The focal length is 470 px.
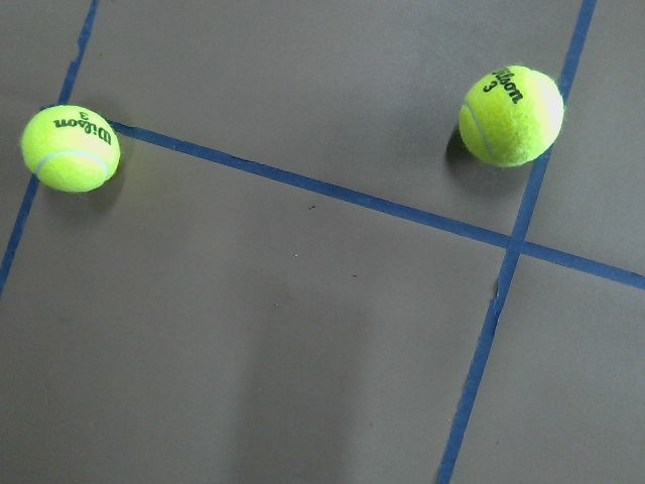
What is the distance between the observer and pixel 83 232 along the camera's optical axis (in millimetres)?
403

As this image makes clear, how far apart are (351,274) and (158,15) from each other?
0.28 meters

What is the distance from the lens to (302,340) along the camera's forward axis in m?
0.37

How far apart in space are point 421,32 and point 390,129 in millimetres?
83

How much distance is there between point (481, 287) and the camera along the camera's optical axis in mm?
359

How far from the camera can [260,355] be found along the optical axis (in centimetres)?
37.7

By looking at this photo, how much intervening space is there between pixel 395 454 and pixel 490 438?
0.07 meters

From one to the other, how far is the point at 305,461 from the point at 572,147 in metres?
0.32

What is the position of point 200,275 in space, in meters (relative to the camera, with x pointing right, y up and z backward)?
(-0.103, -0.029, -0.387)

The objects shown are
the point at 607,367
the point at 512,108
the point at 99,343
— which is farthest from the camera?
the point at 99,343

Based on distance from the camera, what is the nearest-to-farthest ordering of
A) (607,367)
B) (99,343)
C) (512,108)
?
(512,108) → (607,367) → (99,343)

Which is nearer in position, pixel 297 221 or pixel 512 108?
pixel 512 108

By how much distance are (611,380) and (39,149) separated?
1.490ft

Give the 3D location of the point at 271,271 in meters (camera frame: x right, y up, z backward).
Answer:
(-0.043, -0.026, -0.380)

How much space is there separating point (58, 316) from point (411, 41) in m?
0.38

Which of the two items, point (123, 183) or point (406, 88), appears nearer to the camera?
point (406, 88)

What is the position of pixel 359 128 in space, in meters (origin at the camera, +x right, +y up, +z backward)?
(0.029, 0.091, -0.379)

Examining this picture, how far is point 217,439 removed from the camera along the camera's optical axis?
1.236ft

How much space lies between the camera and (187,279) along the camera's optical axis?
1.275 feet

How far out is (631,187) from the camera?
0.35 m

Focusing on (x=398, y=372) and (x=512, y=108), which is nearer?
(x=512, y=108)

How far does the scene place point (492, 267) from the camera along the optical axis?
359 mm

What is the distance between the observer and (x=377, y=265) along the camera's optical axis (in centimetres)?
37.0
